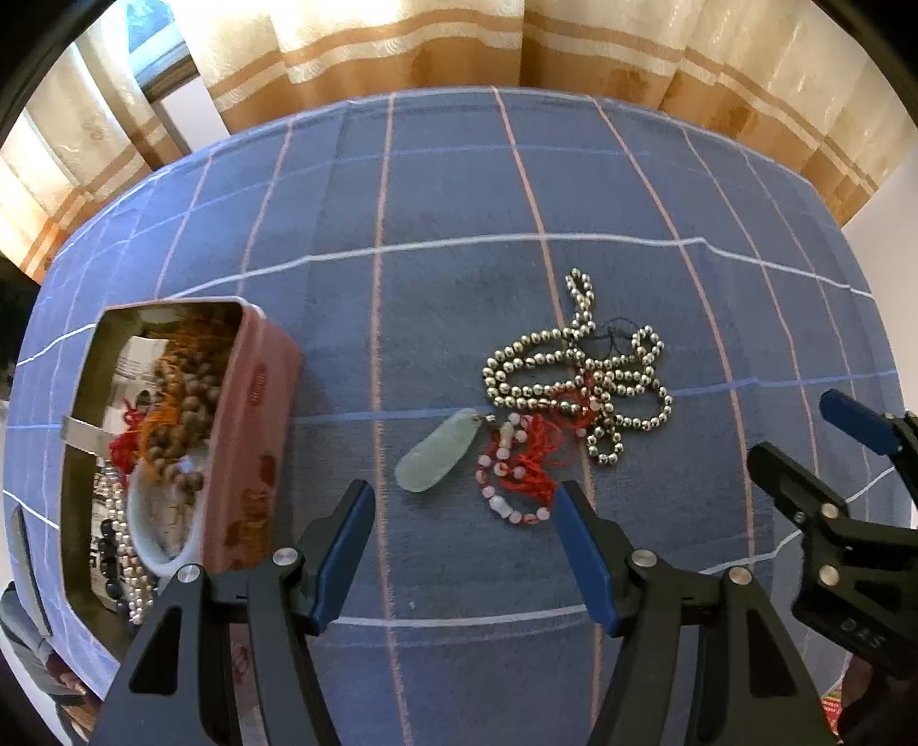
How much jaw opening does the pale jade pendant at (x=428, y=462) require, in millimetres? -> The pale jade pendant at (x=428, y=462) is approximately 16 millimetres in width.
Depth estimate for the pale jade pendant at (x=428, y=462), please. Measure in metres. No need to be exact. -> In this image, the depth of the pale jade pendant at (x=428, y=462) is roughly 0.14 metres.
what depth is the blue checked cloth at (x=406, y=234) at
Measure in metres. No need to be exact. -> In camera coordinates, the blue checked cloth at (x=406, y=234) has a depth of 0.18 metres.
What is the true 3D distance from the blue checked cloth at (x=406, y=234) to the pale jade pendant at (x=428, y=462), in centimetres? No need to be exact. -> The straight-line distance between the blue checked cloth at (x=406, y=234) and the pale jade pendant at (x=428, y=462) is 12 centimetres.
